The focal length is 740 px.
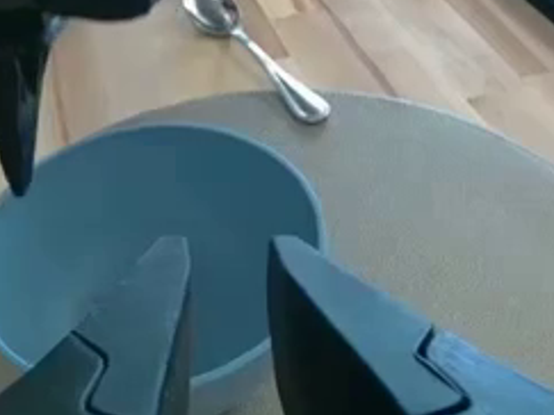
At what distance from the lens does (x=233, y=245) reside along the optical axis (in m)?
0.361

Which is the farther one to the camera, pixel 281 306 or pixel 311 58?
pixel 311 58

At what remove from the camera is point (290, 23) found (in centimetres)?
55.5

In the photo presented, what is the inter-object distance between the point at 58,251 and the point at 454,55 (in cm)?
30.9

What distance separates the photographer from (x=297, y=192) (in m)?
0.328

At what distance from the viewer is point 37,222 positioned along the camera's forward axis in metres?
0.335

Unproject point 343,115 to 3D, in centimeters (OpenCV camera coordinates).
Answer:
(4.0, -5.9, 47.5)

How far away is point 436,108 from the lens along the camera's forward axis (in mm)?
477

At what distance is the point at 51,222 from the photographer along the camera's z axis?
0.340 metres

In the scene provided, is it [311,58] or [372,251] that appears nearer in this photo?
[372,251]

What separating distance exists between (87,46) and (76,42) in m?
0.013

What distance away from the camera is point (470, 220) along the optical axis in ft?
1.344

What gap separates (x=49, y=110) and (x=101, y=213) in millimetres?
165

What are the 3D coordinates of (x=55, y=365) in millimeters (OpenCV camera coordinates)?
(-20, 14, 67)

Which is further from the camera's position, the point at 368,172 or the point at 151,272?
the point at 368,172

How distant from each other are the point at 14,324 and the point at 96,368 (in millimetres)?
258

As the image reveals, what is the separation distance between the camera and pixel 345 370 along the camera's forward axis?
0.260 feet

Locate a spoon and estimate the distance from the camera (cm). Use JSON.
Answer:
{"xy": [249, 42], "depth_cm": 52.8}
